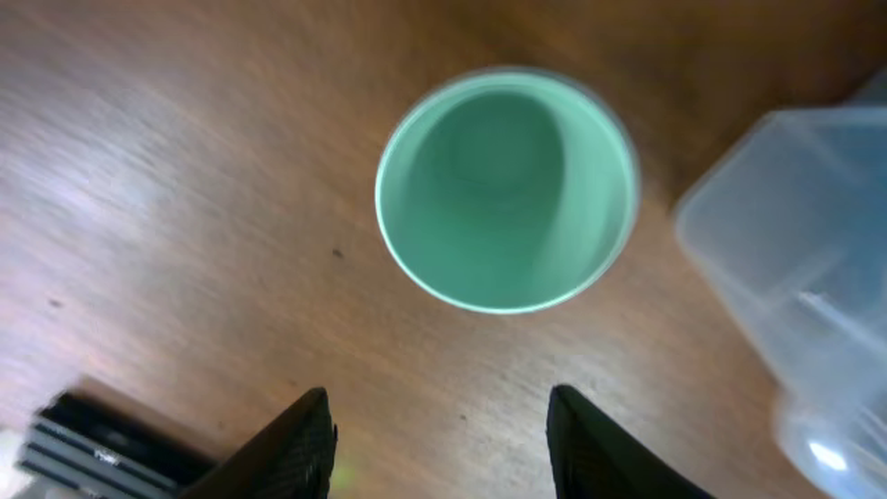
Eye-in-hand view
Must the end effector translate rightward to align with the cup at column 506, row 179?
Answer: yes
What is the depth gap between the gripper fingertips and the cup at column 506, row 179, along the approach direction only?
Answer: roughly 0.137 metres
